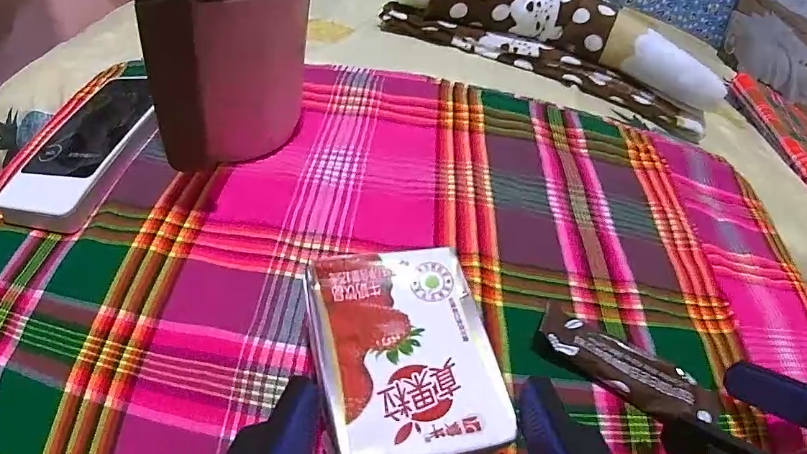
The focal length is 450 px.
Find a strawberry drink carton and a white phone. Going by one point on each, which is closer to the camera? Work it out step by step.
Strawberry drink carton: pixel (409, 365), depth: about 12.4 cm
White phone: pixel (78, 157), depth: about 18.8 cm
Comparison: 12.4 < 18.8
Closer to the camera: strawberry drink carton
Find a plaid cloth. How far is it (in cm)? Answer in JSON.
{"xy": [136, 293], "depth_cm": 15.9}
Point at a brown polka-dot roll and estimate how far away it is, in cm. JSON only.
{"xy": [539, 13], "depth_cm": 51.0}
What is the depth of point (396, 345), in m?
0.13
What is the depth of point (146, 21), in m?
0.12
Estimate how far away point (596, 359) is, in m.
0.17
